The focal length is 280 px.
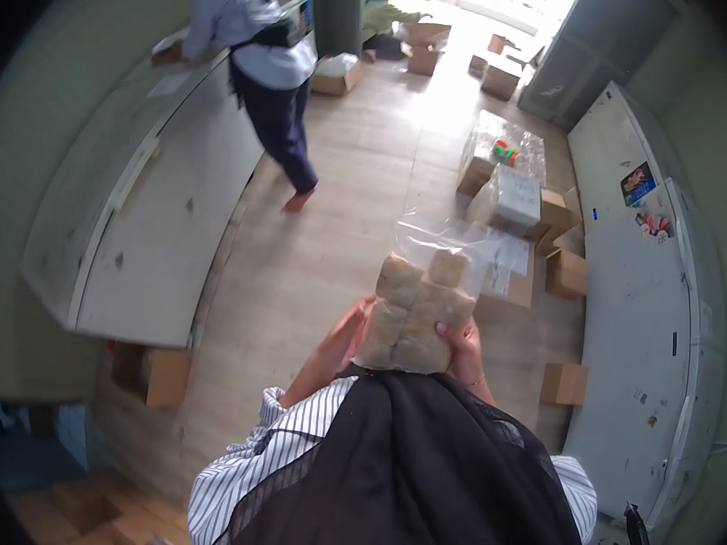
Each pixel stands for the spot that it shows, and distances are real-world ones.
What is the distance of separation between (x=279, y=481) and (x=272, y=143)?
138.0 cm

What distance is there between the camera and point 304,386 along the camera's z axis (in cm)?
37.0

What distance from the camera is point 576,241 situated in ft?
4.71

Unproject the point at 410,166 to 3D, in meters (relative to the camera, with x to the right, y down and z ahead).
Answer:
(0.297, -0.683, 1.685)

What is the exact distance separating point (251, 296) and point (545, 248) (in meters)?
1.75

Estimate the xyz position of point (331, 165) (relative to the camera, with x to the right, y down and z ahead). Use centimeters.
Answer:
(-20.0, -66.1, 163.6)

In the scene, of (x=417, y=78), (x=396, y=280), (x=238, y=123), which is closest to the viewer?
(x=396, y=280)

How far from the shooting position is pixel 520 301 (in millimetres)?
1016

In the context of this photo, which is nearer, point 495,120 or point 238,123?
point 238,123

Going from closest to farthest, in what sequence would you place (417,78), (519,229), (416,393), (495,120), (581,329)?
(416,393) → (519,229) → (581,329) → (495,120) → (417,78)

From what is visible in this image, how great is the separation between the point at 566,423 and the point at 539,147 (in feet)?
6.06

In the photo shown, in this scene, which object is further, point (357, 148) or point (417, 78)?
point (417, 78)

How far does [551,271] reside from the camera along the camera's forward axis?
141.6 centimetres

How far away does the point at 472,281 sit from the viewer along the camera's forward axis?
357mm

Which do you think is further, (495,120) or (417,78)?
(417,78)

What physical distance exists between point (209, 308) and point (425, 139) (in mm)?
1788

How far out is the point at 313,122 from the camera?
71.57 inches

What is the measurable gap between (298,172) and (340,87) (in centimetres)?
93.3

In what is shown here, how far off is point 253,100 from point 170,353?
1.39 metres

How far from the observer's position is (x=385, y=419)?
22.4 centimetres

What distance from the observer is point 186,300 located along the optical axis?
130.7 centimetres

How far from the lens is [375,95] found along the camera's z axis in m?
1.82

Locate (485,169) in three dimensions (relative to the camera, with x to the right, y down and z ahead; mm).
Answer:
(662, -574, 1356)
